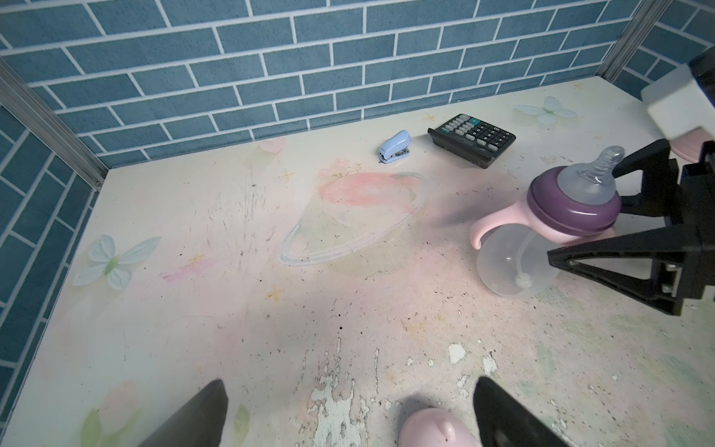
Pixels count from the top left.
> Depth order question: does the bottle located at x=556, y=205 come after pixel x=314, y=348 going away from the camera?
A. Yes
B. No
B.
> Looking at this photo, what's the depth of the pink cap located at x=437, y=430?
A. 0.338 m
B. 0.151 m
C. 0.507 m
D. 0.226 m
D.
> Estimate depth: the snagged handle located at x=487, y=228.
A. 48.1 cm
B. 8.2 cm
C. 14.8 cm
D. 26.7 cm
D.
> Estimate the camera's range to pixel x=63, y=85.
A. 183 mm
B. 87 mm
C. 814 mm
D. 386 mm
D.
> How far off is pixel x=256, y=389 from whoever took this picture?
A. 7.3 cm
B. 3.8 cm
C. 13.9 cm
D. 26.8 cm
D.
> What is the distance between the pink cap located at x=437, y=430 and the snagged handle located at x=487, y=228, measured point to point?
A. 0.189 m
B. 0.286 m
A.
